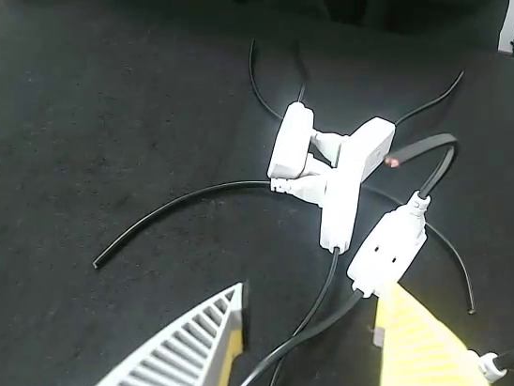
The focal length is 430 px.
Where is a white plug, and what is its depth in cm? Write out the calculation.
Location: (387, 251)
Endpoints: (362, 290), (423, 199)
Apparent span = sqrt((423 - 362)^2 + (290 - 199)^2) = 110 px
Actual span: about 6.2 cm
Depth = focal length * actual span / apparent span = 430 * 6.2 / 110 = 24.2 cm
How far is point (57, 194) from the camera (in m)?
0.275
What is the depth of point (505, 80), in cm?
38.9
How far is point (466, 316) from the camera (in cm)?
25.7
